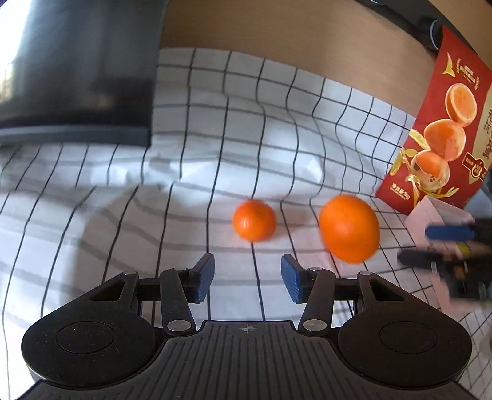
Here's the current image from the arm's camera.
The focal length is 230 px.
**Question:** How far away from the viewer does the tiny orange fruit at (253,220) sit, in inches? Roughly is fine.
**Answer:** 9

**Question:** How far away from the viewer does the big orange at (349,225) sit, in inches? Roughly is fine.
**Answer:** 9

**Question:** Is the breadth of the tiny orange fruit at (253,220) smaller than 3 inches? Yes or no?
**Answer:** yes

